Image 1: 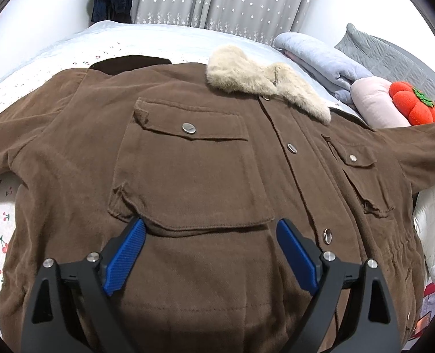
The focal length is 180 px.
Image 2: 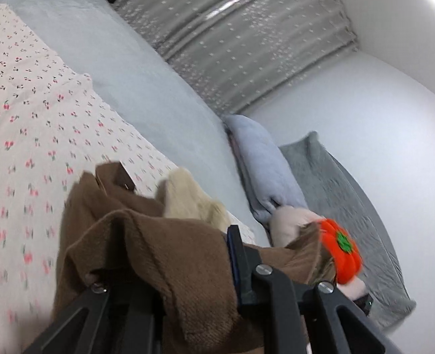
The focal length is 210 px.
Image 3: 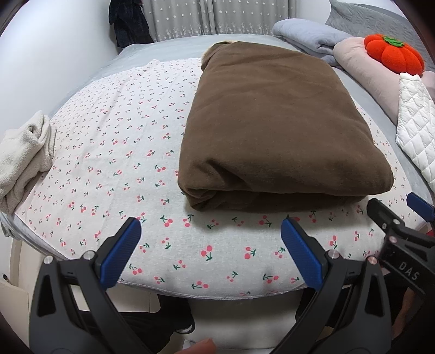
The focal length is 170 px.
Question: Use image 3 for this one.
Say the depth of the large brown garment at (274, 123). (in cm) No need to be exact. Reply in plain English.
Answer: About 15 centimetres from the camera.

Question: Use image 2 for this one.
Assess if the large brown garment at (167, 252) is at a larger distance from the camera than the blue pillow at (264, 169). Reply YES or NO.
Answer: NO

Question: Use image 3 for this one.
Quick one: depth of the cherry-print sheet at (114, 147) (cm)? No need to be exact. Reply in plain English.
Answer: About 26 centimetres.

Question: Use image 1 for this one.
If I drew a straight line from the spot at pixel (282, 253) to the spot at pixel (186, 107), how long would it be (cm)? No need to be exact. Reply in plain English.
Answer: It comes to 16 centimetres.

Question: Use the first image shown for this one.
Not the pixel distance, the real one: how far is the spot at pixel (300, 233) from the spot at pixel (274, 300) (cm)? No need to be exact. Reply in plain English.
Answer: Approximately 4 centimetres.

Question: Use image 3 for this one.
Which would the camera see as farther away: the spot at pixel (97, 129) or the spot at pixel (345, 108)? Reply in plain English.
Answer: I think the spot at pixel (97, 129).

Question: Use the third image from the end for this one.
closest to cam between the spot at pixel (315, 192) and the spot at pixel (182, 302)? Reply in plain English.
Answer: Pretty sure it's the spot at pixel (182, 302).

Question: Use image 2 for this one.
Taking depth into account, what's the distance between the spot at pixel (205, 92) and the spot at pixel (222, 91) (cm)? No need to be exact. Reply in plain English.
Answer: About 19 centimetres.

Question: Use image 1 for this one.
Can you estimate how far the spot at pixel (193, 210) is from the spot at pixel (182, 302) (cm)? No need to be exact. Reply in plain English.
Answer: Around 6 centimetres.

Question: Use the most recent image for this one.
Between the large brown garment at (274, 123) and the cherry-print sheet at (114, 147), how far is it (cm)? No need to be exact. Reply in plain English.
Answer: 26 centimetres

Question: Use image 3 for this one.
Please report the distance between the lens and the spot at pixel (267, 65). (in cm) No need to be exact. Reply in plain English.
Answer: Roughly 22 centimetres from the viewpoint.

